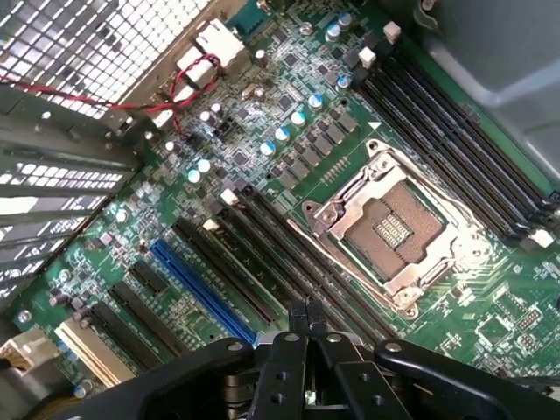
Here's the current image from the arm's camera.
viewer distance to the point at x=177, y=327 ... 232 millimeters.
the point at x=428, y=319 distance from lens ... 219 millimeters.
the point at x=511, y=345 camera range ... 217 millimeters.
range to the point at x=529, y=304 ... 215 millimeters.
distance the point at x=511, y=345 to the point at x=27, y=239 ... 297 millimeters.
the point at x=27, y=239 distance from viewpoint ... 188 millimeters.
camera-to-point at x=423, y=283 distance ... 214 millimeters.
